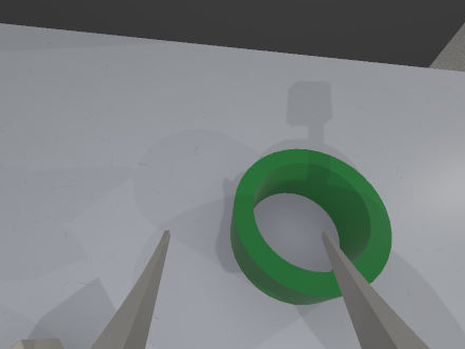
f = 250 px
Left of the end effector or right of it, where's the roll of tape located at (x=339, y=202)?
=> Right, no doubt.
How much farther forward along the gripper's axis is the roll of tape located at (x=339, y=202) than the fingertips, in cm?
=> Something like 6.2cm.
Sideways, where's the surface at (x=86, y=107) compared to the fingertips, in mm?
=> 162mm left, more or less.
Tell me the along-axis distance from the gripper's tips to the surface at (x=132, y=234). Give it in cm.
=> About 5.3cm.
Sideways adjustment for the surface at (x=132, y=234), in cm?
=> Close to 8.5cm left.
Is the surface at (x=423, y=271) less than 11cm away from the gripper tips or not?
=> no
